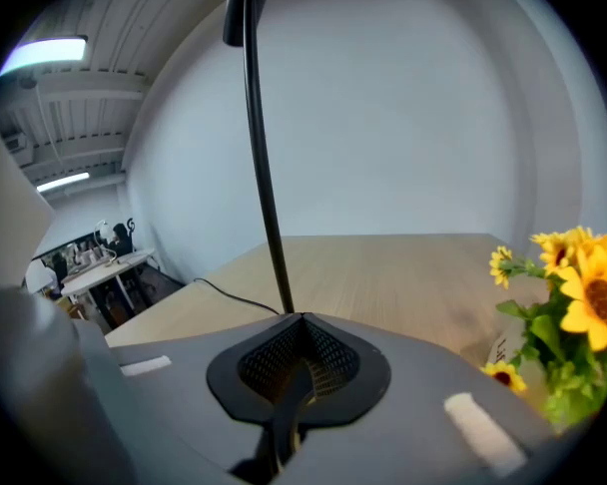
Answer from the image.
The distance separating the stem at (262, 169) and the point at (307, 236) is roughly five hundred ninety-three millimetres.
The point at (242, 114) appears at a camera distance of six hundred fifteen millimetres.
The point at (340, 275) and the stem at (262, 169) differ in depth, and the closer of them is the stem at (262, 169).
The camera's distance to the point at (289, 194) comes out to six hundred sixty-nine millimetres.
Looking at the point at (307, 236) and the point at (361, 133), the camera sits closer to the point at (361, 133).
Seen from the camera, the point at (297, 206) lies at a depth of six hundred seventy-three millimetres.
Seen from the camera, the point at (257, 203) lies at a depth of seven hundred sixty-five millimetres.
